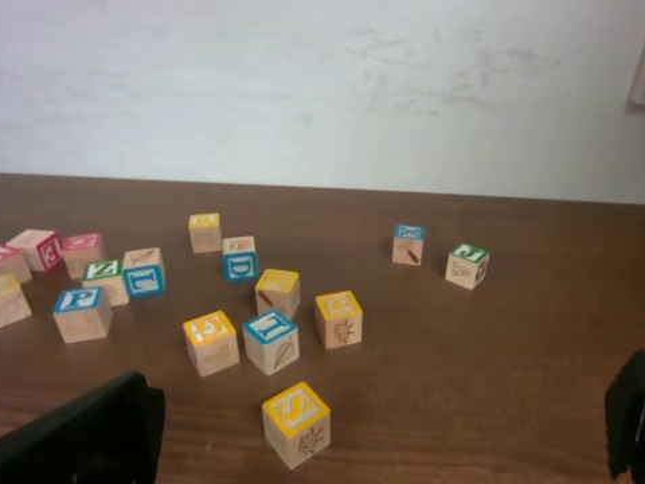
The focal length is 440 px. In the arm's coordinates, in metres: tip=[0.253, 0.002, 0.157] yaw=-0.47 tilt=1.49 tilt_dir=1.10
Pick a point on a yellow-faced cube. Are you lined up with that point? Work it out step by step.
Yellow-faced cube: at (296, 414)
Where the gripper would land if lowered straight down: below the image
Error right in the image ≈ -0.036 m
Error up in the image ≈ 0.106 m
Image right, in the arm's axes = (cos(yaw), sin(yaw)) = (cos(-0.47), sin(-0.47)) = (0.892, -0.453)
Image up, in the arm's axes = (-sin(yaw), cos(yaw)) = (0.453, 0.892)
Move = error right × image right + error up × image up = -0.036 × (0.892, -0.453) + 0.106 × (0.453, 0.892) = (0.016, 0.111) m
Target = tip + move = (0.253, 0.002) + (0.016, 0.111) = (0.269, 0.113) m
Distance to move = √(0.016² + 0.111²) = 0.112 m
Lined up (within 0.02 m)? 0.112 ≥ 0.02, so no
